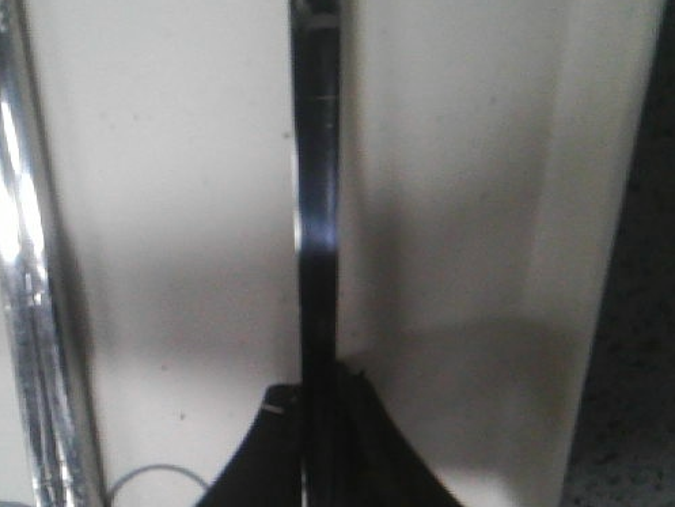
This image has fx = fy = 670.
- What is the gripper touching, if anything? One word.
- Stick
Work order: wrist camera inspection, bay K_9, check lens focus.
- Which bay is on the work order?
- Bay K_9
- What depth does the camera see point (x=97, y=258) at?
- 12cm
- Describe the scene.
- A blurry close-up shows a long, dark, glossy strip running down over a pale, off-white surface, with dark gripper-like shapes at the bottom. A shiny silver strip runs along the left side. A dark, speckled surface is visible on the right.
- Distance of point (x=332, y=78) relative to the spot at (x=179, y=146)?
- 3cm
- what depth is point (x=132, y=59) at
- 11cm
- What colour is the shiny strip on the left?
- Silver
